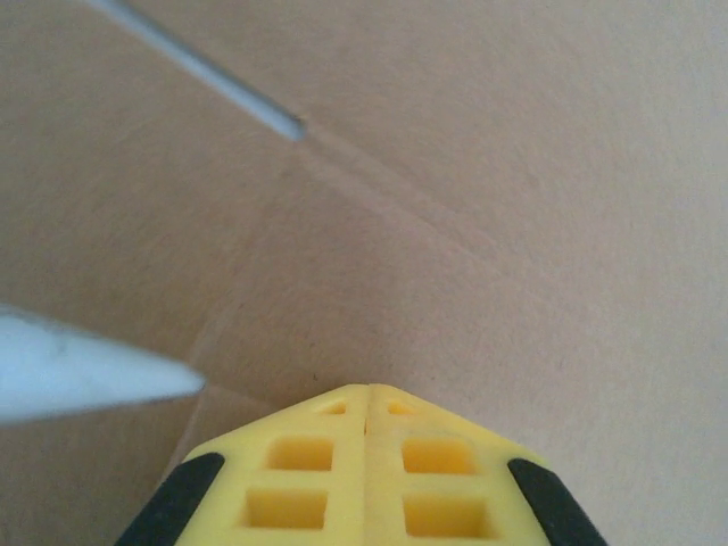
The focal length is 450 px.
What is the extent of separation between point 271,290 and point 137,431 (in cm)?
3.4

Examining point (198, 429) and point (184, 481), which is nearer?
point (184, 481)

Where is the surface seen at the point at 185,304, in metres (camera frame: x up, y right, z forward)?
(-0.006, -0.031, 0.078)

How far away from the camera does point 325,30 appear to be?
0.083 metres

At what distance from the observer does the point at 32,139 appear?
0.218 feet

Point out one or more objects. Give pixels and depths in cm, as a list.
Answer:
- pale wedge (80, 370): 7.3 cm
- thin pale slit (199, 68): 7.5 cm
- brown cardboard (513, 171): 10.4 cm

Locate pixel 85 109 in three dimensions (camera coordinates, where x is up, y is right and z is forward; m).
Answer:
(0.025, -0.043, 0.069)

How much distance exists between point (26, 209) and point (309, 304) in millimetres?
48

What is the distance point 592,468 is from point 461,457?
0.277ft

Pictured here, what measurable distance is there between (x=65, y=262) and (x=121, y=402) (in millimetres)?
25

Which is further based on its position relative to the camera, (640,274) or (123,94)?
(640,274)

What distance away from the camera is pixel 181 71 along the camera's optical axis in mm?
74

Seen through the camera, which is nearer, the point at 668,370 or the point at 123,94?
the point at 123,94

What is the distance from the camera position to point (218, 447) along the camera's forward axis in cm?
6.6

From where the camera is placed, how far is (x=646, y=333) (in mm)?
131

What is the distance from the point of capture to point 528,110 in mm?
104

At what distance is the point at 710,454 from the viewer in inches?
6.04

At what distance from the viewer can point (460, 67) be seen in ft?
0.312
